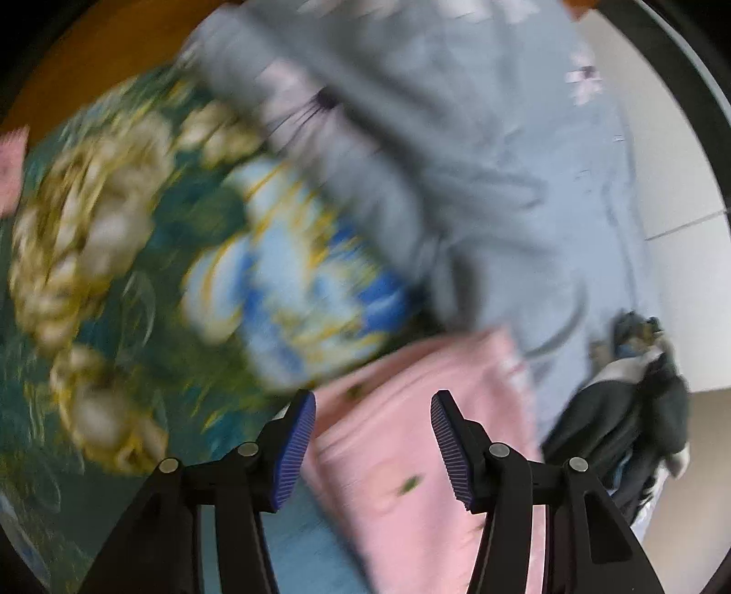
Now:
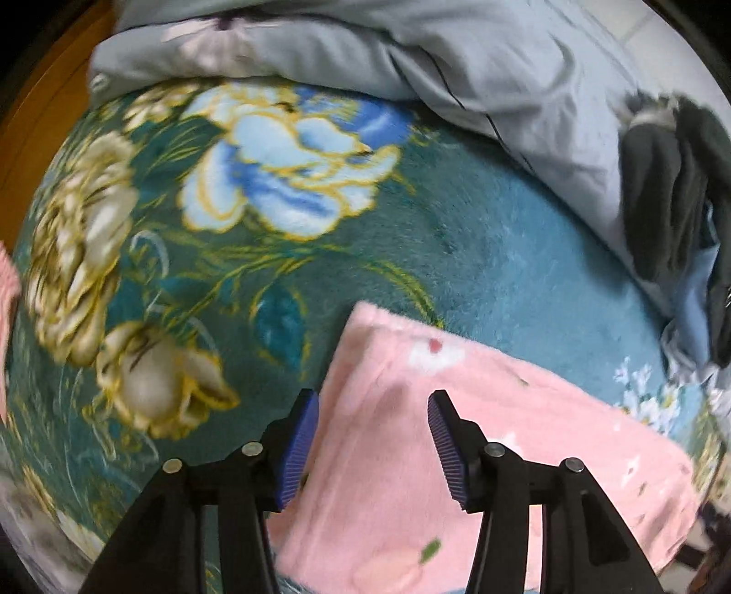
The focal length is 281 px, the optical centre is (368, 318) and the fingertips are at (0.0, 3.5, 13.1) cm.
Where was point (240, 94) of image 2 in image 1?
[286, 193]
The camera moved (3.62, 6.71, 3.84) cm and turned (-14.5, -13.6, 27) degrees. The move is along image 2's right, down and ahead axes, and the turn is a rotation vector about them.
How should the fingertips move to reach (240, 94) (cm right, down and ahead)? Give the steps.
In image 1: (286, 193)
Lens distortion: too large to triangulate
Depth by eye ≈ 16.9 cm
Right of the camera ≈ -11.3 cm
Down from the camera ≈ -19.7 cm
From the fingertips = (right, down, depth) - fingertips = (-11.3, -19.7, 16.9) - (0.0, 3.5, 13.1) = (-11.3, -23.2, 3.8) cm
Would the fingertips close on that exact spot? no
